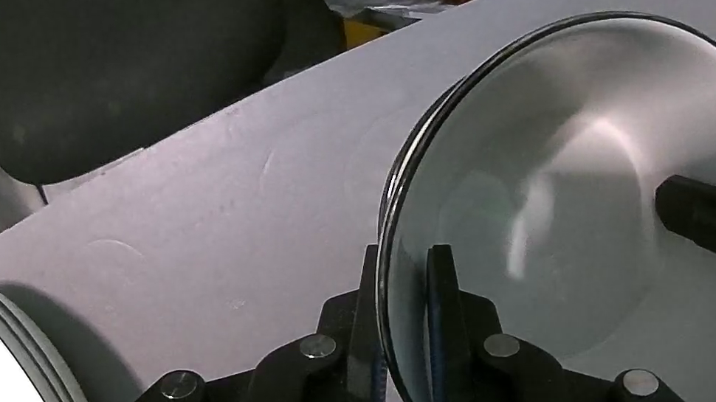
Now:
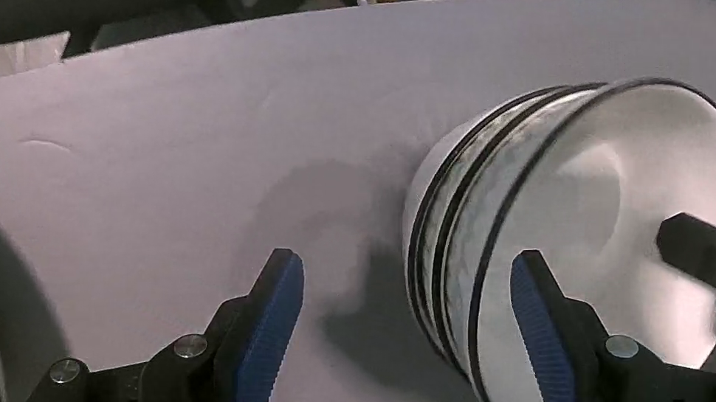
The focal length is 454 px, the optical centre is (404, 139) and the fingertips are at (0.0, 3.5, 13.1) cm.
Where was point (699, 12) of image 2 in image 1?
out of view
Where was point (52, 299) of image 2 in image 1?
[132, 369]
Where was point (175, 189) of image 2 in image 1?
[213, 254]
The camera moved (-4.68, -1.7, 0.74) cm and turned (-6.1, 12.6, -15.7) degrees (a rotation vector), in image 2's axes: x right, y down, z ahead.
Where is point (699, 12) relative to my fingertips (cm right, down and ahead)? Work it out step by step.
Match in image 1: out of view, so can't triangulate
Depth ≈ 23.1 cm
Right of the camera ≈ 18.4 cm
Down from the camera ≈ -8.0 cm
Offset = (right, down, depth) − fingertips = (18.4, -8.0, 23.1) − (0.0, 3.5, 13.1) = (18.4, -11.5, 10.0) cm
Would closing now pinch that exact spot? no
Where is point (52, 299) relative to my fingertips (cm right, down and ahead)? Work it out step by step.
Match in image 1: (132, 369)
Lens distortion: large, but it mostly cancels out here
Without the rotation = (132, 369) rotated by (6.1, -12.6, 15.7) degrees = (-68, 242)
Disparity in x = -68 − 52 = -120 px
Pixels from centre = -68 − 404 = -472 px
Depth = (focal length × move right − pixels from centre × move ahead) / disparity = (454 × (-4.68) − (-472) × 0.74) / (-120) = (-2124.72 − (-349.28)) / (-120) = -1775.44 / (-120) = 14.8 cm
Right of the camera ≈ -15.8 cm
Down from the camera ≈ 7.2 cm
Offset = (right, down, depth) − fingertips = (-15.8, 7.2, 14.8) − (0.0, 3.5, 13.1) = (-15.8, 3.7, 1.7) cm
Would closing now pinch that exact spot? no
